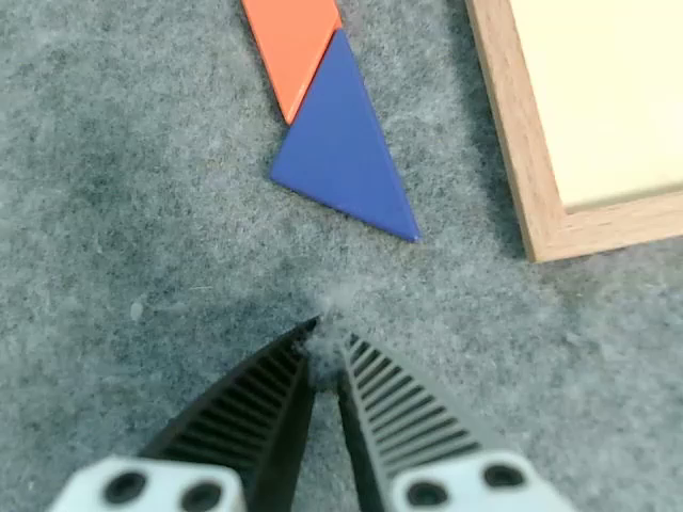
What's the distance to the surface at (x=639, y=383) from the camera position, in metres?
approximately 0.124 metres
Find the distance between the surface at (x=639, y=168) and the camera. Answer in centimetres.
approximately 12.8 centimetres
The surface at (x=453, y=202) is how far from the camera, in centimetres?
approximately 13.8 centimetres
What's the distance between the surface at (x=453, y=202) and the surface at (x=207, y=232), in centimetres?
approximately 7.6 centimetres
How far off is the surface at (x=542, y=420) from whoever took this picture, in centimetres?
approximately 12.7 centimetres
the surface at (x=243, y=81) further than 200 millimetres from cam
no
